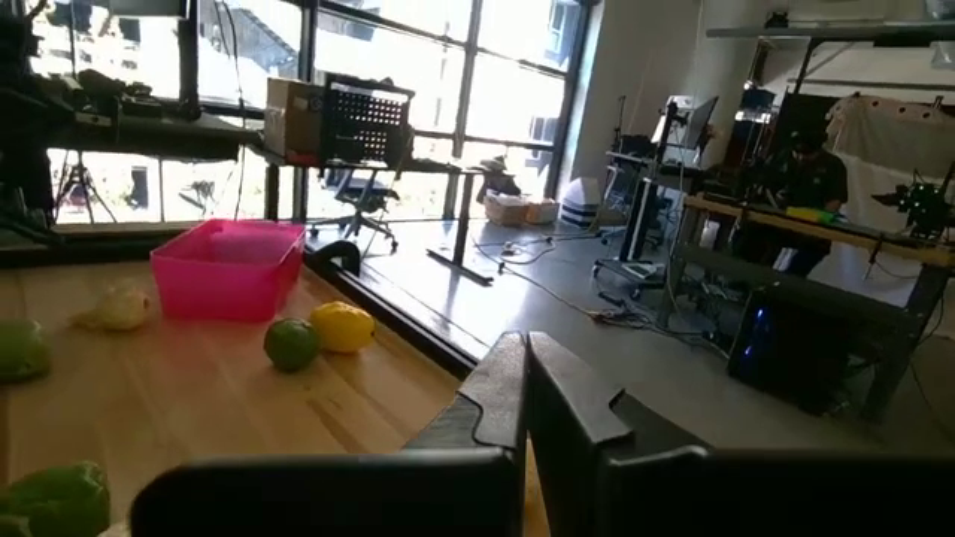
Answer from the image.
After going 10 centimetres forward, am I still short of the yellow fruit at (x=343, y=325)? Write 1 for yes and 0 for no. 1
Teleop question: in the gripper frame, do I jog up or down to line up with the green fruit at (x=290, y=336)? Down
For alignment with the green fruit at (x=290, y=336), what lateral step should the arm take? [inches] Left by 7.4 inches
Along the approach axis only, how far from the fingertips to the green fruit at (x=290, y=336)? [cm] 29.0 centimetres
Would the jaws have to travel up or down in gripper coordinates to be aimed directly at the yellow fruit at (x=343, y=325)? Down
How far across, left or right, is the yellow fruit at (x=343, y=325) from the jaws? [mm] Left by 150 millimetres
